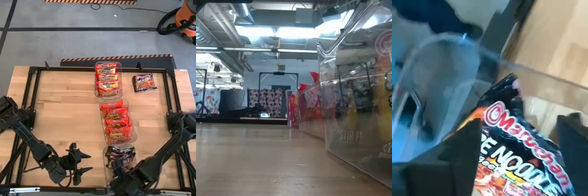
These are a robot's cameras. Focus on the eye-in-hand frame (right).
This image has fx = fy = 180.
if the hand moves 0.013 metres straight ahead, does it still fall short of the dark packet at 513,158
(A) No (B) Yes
B

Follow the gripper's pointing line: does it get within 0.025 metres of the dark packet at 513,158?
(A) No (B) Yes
A

